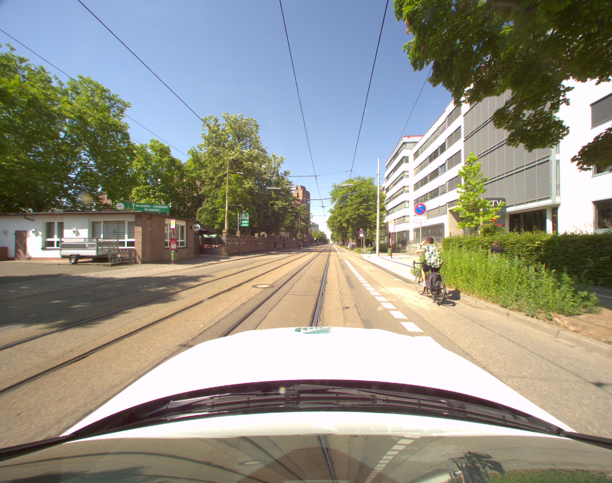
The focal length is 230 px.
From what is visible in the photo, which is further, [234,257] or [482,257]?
[234,257]

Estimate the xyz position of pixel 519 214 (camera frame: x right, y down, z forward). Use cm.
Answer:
(2022, -250, 2215)

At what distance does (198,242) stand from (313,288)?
18.2 metres

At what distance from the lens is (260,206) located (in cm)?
5156

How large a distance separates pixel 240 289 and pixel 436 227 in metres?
36.8

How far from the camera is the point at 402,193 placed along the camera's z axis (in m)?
48.2

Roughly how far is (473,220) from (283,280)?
1503 centimetres

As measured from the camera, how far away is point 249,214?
32.1 m

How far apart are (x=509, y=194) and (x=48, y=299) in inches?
1163

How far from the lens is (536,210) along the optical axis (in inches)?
777

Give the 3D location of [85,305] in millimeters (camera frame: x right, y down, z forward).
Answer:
(-5382, 1536, 5492)

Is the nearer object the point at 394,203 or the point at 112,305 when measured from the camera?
the point at 112,305

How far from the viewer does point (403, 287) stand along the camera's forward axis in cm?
786

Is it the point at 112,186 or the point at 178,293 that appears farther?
the point at 112,186

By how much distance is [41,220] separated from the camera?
15928 mm

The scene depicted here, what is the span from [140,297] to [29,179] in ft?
64.1

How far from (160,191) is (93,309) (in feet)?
150

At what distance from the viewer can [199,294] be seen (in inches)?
262

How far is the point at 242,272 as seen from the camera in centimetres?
1163

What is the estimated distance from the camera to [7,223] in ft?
53.0

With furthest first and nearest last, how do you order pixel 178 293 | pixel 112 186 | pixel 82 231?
pixel 112 186 → pixel 82 231 → pixel 178 293

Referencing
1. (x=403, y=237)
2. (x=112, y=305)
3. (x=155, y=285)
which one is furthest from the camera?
(x=403, y=237)

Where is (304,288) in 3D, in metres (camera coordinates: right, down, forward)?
(-0.19, 1.55, 7.39)
